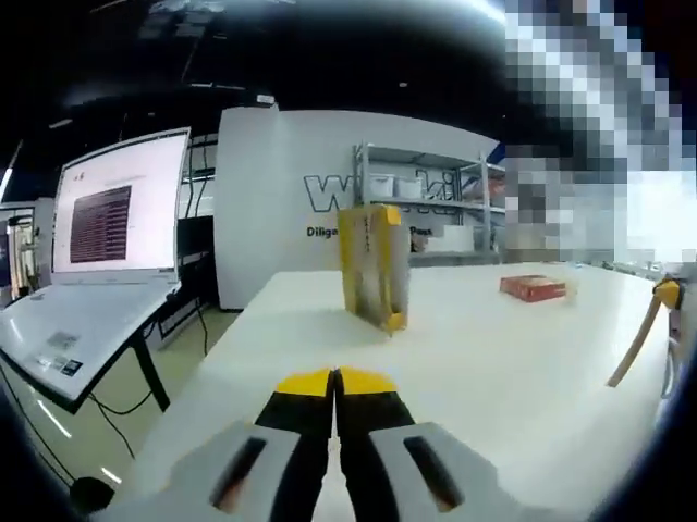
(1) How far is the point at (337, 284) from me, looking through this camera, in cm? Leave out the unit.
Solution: 90
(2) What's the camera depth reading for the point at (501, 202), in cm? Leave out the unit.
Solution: 267
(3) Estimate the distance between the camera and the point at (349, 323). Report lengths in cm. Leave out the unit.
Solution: 52
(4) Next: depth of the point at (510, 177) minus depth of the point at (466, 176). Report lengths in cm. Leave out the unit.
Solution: -45
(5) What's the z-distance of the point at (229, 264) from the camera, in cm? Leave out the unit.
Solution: 257
